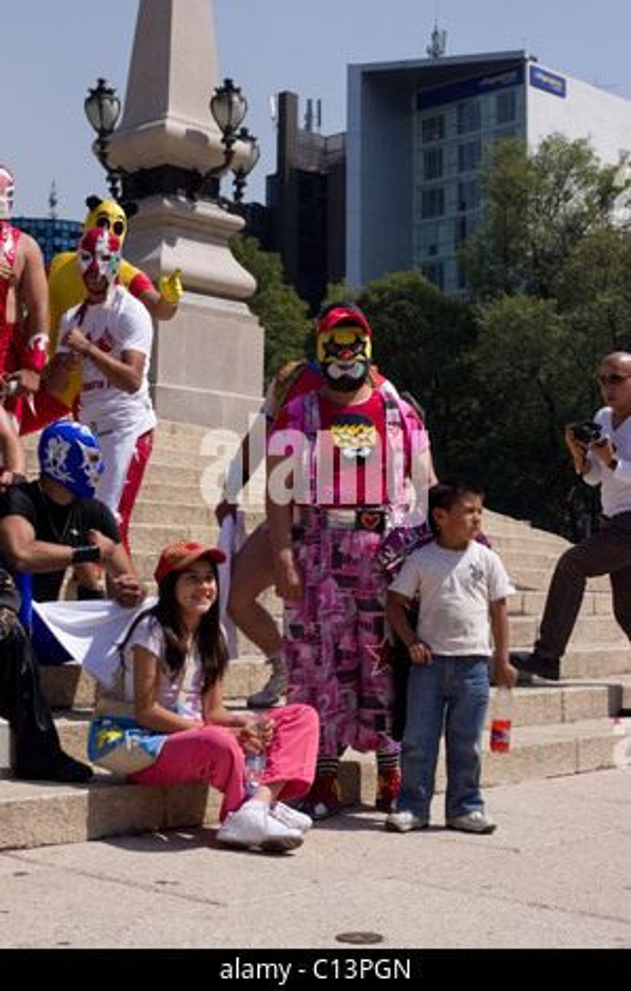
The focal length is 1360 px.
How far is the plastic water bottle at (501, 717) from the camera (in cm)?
534.8
